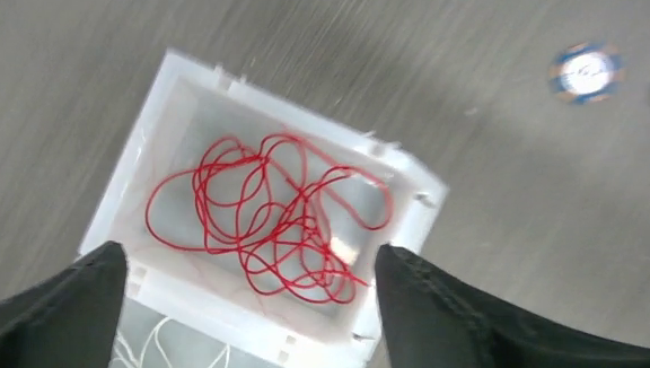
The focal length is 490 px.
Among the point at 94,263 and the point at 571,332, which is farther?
the point at 94,263

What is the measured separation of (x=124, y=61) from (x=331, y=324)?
23.0 centimetres

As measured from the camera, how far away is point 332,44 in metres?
0.338

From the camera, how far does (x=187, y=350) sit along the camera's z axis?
1.080 feet

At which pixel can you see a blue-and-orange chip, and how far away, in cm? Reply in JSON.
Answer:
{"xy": [588, 72], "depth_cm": 35.2}

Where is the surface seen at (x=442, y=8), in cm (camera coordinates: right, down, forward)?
(7.9, -11.9, 34.4)

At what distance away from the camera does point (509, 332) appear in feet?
0.269

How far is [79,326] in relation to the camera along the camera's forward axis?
0.101m

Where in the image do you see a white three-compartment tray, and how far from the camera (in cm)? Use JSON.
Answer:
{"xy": [240, 315], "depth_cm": 26.2}

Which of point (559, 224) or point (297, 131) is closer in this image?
point (297, 131)

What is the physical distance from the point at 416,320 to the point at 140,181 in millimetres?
201

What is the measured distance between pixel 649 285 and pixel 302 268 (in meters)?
0.239

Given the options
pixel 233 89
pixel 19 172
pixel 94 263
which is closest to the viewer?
pixel 94 263

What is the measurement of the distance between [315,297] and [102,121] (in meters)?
0.192

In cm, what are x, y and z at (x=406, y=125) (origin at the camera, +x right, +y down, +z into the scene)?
(5.5, -4.0, 34.3)

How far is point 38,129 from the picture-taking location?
0.320 metres

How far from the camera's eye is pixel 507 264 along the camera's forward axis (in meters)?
0.351

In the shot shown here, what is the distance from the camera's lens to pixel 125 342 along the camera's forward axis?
1.067 feet

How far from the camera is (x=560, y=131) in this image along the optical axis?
352 mm
